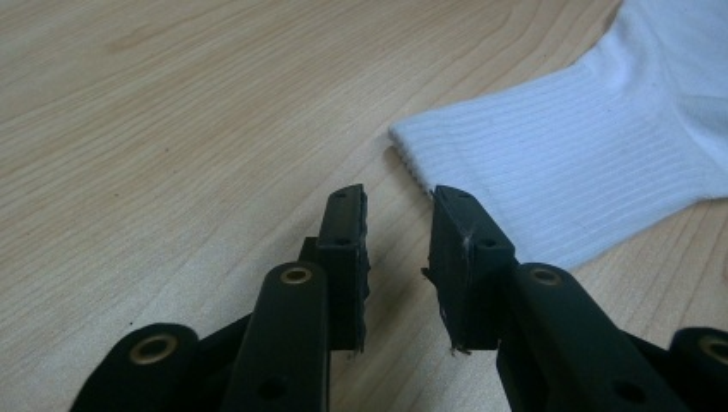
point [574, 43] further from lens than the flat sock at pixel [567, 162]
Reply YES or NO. YES
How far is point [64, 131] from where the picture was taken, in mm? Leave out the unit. 133
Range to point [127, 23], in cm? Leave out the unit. 15.6
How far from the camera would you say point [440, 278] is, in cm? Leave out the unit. 9.0
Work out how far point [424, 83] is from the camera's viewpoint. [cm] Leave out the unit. 15.4
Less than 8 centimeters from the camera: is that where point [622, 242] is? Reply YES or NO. NO
